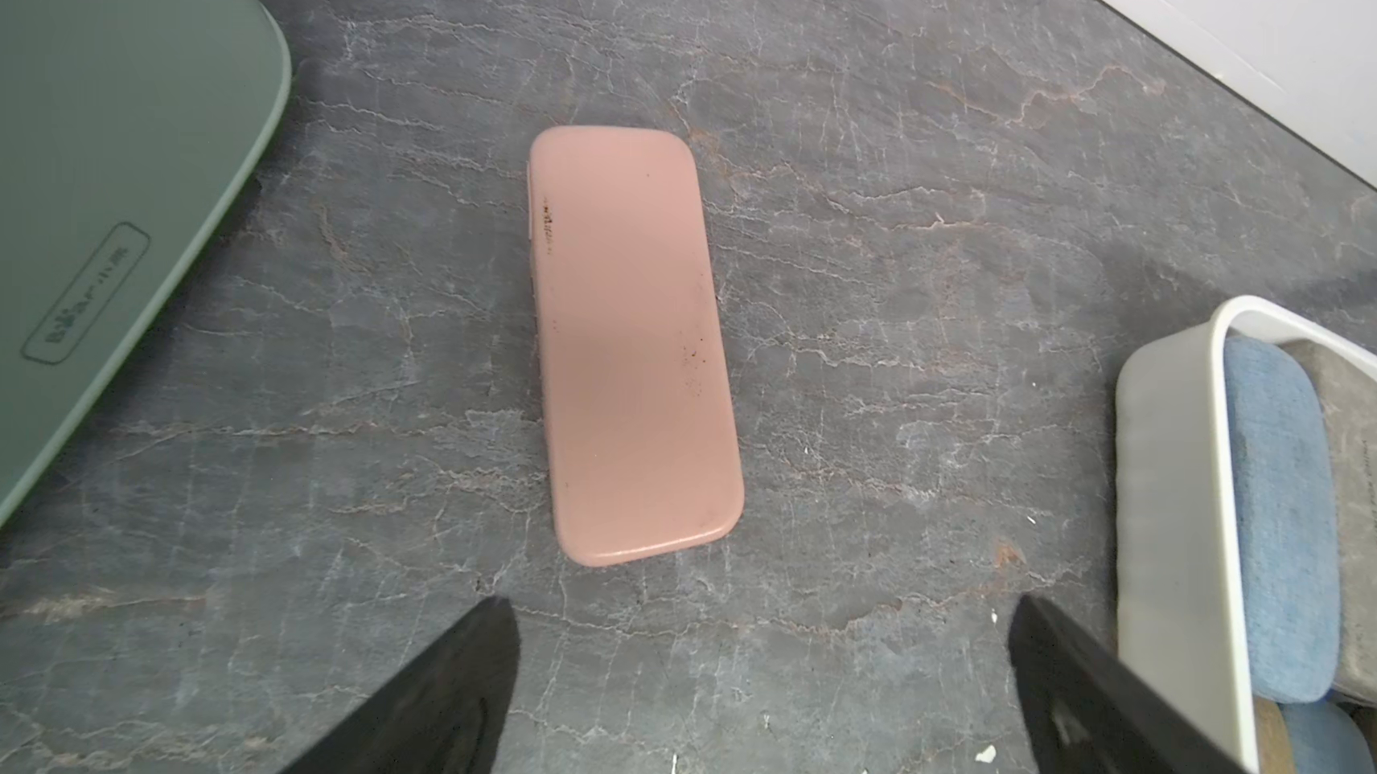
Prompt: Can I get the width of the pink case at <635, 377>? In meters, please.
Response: 0.07 m

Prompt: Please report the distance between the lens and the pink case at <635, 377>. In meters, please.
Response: 0.21 m

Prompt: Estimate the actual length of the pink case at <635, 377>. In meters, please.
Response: 0.16 m

